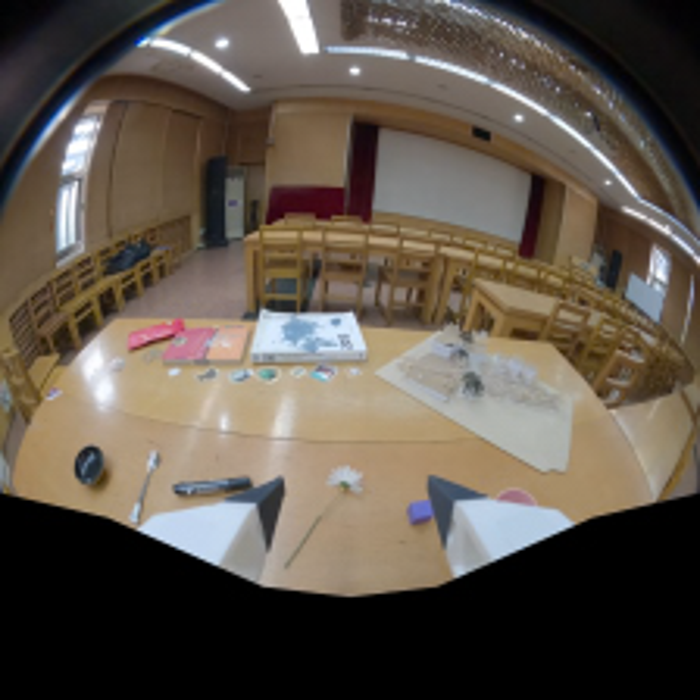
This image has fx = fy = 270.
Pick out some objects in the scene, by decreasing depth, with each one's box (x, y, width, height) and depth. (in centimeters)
1. wooden chair: [375, 238, 66, 87], 257.0 cm
2. wooden chair: [506, 259, 35, 32], 224.8 cm
3. wooden chair: [256, 225, 53, 87], 210.9 cm
4. wooden chair: [319, 231, 50, 88], 208.8 cm
5. wooden chair: [538, 300, 53, 62], 121.1 cm
6. red packet: [128, 319, 56, 31], 69.0 cm
7. red booklet: [162, 328, 54, 38], 64.2 cm
8. white flower: [328, 466, 34, 28], 41.0 cm
9. pink round object: [497, 488, 41, 18], 34.3 cm
10. purple block: [409, 500, 25, 25], 33.5 cm

